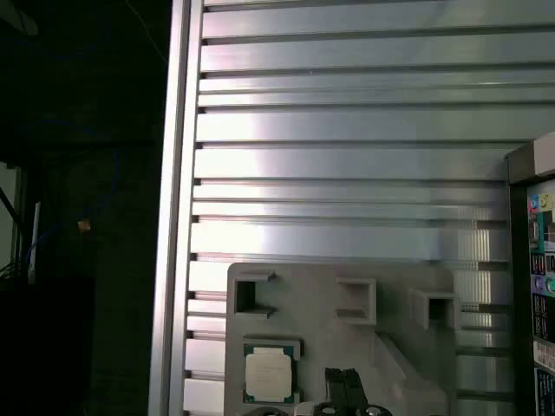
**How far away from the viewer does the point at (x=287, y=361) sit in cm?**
33.5 centimeters

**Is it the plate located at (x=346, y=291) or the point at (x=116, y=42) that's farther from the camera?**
the point at (x=116, y=42)

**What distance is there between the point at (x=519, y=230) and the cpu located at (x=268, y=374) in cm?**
26.7 centimeters

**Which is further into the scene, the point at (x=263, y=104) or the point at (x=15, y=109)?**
the point at (x=15, y=109)

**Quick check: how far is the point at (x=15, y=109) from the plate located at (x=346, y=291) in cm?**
161.6 centimeters

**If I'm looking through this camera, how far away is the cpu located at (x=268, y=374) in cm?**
33.4 centimeters

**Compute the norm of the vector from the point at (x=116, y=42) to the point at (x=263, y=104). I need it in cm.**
131.1 centimeters

